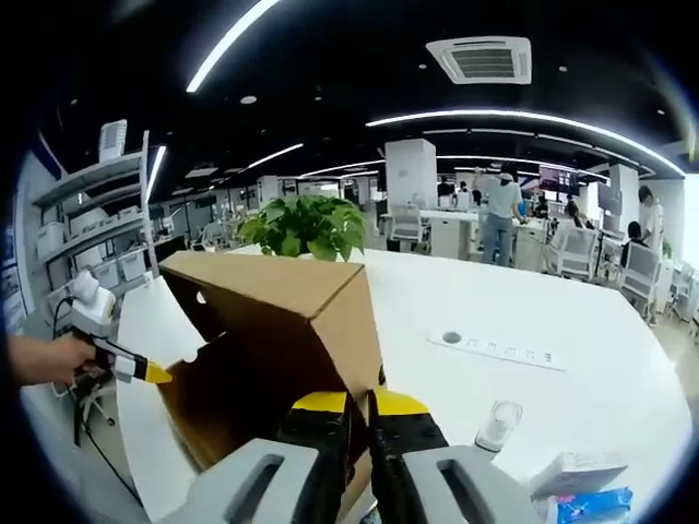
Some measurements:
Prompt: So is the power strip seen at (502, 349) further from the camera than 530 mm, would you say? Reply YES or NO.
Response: NO

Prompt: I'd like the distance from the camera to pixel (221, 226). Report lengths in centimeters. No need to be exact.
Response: 480 cm

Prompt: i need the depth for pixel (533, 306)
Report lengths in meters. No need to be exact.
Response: 0.51 m

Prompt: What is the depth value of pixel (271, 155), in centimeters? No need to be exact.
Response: 474 cm

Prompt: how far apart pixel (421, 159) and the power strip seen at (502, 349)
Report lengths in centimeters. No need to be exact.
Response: 541 cm

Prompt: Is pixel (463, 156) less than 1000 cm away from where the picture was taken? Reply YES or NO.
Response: YES

